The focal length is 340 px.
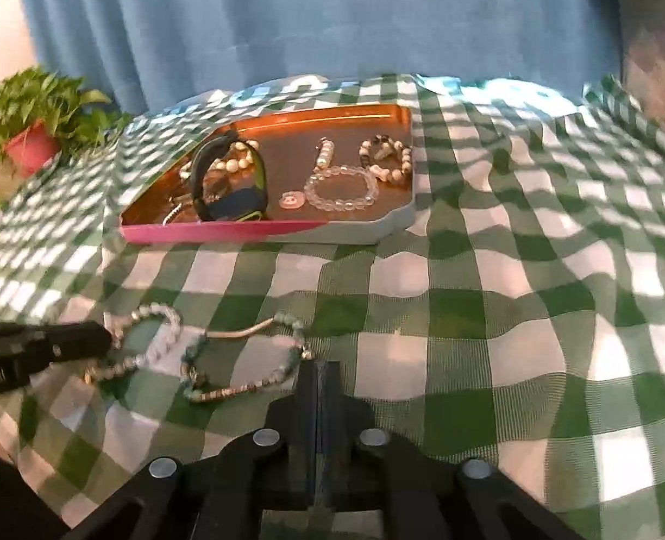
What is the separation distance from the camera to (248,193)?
0.24 m

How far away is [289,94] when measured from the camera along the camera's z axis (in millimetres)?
548

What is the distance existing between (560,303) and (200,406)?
0.17m

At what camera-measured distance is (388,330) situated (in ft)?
0.49

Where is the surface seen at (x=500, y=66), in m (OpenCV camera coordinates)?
(0.258, -0.314, 0.393)

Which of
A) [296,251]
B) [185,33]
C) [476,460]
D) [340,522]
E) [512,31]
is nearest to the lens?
[476,460]

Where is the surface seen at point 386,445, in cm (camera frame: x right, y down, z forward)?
(1.3, 4.2, 7.1)

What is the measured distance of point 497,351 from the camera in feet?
0.41

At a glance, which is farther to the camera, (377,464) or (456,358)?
(456,358)

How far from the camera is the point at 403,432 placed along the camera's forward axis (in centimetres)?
11.2

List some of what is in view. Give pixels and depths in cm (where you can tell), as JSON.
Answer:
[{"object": "turquoise bead bracelet", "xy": [242, 372]}, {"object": "potted plant", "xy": [35, 133]}, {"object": "pink-rimmed copper tray", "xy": [214, 232], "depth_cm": 21.8}]

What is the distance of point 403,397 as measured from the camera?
124 mm

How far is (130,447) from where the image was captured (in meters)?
0.12

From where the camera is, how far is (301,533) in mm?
88

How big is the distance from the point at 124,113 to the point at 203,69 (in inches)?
8.52

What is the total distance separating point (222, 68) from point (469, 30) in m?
0.45

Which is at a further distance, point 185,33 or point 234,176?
point 185,33

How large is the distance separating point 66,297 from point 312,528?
9.87 inches
